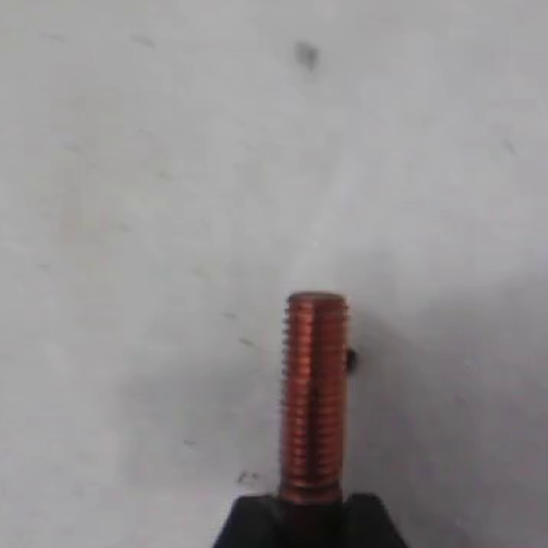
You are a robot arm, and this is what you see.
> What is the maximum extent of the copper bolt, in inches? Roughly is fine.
roughly 1 in
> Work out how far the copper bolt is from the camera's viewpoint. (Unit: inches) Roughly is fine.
roughly 4 in
